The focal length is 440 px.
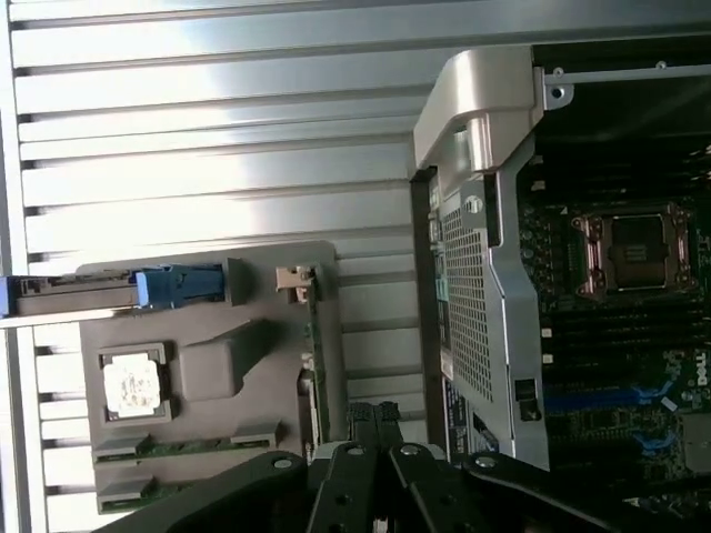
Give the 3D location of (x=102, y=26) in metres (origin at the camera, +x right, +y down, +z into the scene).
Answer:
(-0.217, -0.213, 0.374)

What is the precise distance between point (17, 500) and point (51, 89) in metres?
0.353

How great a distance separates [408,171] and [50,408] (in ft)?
1.199

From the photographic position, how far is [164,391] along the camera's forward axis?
35.5 cm

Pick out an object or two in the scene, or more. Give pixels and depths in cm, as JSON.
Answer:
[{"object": "sticks", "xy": [182, 449], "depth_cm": 35.2}, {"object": "card", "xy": [313, 368], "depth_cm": 29.1}, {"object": "chip", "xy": [136, 385], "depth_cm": 34.9}]

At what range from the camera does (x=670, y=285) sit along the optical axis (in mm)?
355

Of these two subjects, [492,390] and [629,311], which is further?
[629,311]

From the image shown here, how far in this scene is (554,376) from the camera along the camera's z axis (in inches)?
13.99

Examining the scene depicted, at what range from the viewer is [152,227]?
37.1 cm

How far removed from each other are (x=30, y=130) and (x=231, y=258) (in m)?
0.217

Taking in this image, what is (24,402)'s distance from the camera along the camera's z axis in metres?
0.370

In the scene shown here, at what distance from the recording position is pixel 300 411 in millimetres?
293

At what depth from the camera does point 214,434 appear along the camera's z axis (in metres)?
0.361

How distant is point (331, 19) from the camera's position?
1.227ft

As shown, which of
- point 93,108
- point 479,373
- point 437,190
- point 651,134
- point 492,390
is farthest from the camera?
point 93,108

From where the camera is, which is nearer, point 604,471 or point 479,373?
point 479,373

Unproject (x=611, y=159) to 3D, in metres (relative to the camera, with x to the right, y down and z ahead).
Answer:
(0.212, -0.093, 0.357)
